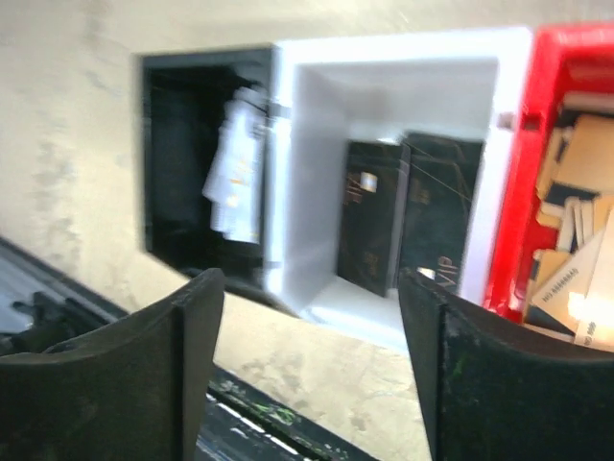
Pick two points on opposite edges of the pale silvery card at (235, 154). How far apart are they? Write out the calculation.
Actual span ≈ 12.2 cm
Opposite edges: (229, 239), (240, 88)
Span in the image = √((240 − 229)² + (239 − 88)²) = 151 px
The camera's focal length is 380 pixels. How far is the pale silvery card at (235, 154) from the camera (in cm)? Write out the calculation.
Depth = focal length × actual span / span in the image = 380 × 12.2 / 151 = 30.7 cm
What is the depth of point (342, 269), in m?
0.271
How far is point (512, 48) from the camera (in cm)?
14.7
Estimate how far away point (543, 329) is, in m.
0.215
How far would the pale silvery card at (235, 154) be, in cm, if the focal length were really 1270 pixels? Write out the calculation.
Depth = focal length × actual span / span in the image = 1270 × 12.2 / 151 = 102.6 cm
